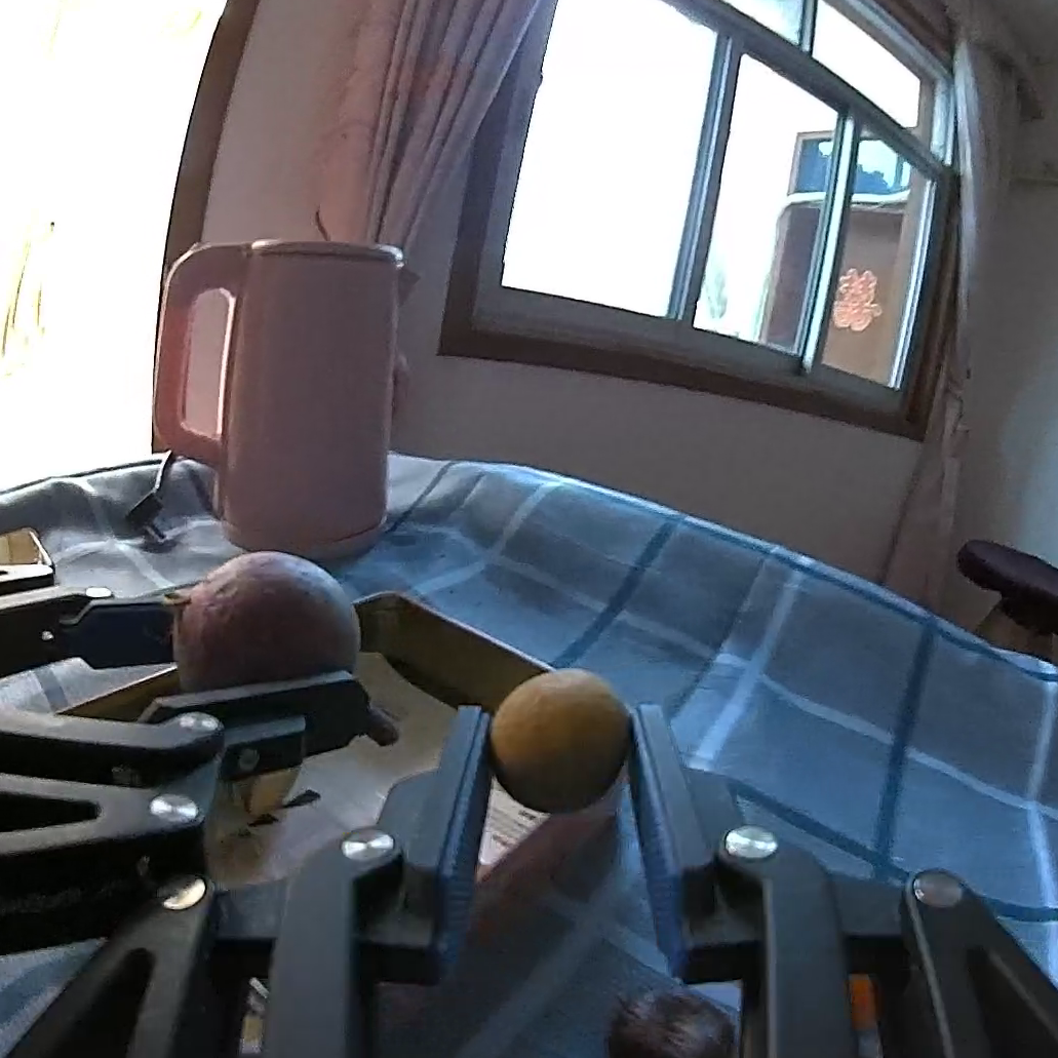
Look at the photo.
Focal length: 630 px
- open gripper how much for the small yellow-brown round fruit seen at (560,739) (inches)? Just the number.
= 1.0
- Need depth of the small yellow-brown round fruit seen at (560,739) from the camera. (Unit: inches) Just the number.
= 4.2
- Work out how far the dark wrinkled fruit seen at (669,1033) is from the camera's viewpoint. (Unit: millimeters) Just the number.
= 140
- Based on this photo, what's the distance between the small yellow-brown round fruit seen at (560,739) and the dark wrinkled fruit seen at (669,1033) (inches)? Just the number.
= 4.4
